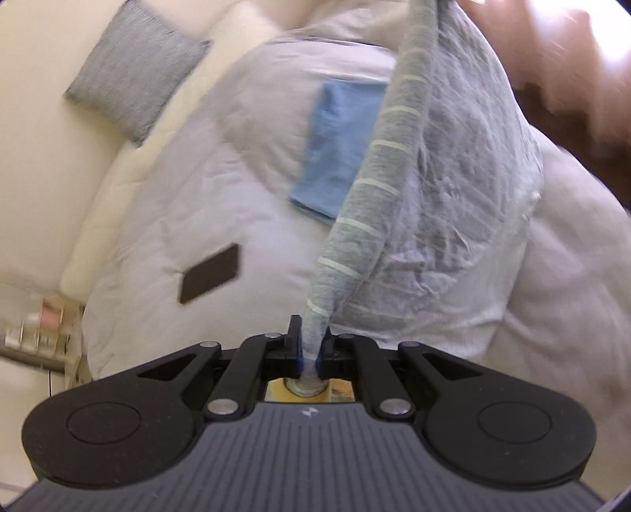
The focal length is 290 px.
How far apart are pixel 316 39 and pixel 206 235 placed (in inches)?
25.00

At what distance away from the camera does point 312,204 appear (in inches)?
19.71

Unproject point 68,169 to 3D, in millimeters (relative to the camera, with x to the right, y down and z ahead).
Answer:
(-946, -346, 828)

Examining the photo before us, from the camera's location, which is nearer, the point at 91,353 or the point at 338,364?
the point at 338,364

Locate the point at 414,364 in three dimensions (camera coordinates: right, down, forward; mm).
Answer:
(30, 31, 78)

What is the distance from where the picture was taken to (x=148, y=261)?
2.197 feet

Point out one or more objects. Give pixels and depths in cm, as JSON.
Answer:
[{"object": "grey cushion", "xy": [138, 75], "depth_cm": 67.9}, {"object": "white duvet", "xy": [221, 189], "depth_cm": 63.5}, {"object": "folded light blue garment", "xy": [339, 145], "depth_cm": 48.4}]

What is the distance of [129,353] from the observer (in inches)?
23.59

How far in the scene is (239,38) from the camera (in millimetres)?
731

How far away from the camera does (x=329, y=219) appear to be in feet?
1.562

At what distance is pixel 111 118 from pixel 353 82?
79.9 centimetres

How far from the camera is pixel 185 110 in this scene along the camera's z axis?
2.646ft

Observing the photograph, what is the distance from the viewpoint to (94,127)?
79.6 cm

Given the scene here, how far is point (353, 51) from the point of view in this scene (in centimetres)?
56.6

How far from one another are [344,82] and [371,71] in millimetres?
80

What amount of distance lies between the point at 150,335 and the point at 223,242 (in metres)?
0.267

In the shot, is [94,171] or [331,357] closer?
[331,357]
